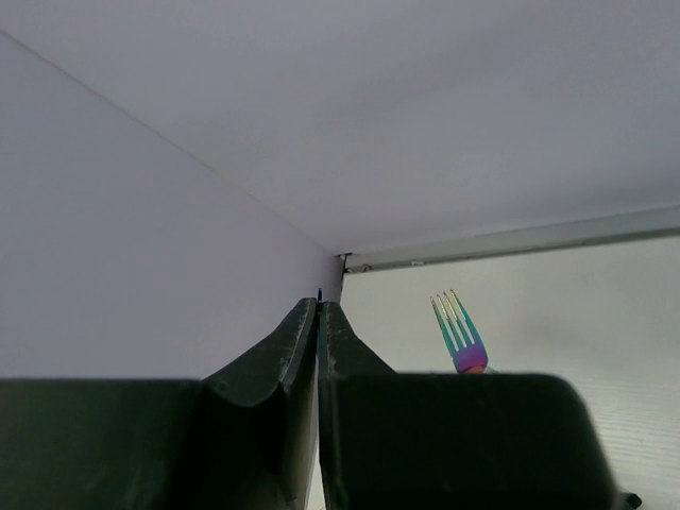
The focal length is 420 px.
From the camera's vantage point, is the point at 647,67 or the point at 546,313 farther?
the point at 546,313

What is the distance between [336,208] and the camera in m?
0.50

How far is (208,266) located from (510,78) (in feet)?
1.10

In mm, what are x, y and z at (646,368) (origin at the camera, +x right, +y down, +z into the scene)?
(256, 88, 338)

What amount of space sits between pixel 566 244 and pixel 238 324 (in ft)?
1.19

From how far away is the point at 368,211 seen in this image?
492 mm

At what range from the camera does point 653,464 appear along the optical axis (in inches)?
12.26

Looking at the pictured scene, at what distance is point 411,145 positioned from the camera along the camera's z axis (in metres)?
0.37

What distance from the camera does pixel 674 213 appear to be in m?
0.38

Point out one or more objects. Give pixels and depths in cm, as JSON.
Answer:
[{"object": "rainbow-tinted fork", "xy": [459, 338], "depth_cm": 27.6}]

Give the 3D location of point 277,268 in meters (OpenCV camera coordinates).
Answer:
(-0.074, 0.009, 0.534)

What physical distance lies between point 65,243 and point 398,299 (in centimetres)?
35.5

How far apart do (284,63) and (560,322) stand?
1.102 ft

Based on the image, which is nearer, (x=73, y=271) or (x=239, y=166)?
(x=73, y=271)

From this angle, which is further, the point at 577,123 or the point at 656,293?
the point at 656,293

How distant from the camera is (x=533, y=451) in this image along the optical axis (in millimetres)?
29

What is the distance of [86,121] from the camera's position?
367 millimetres

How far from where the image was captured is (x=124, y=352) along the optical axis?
1.216 ft
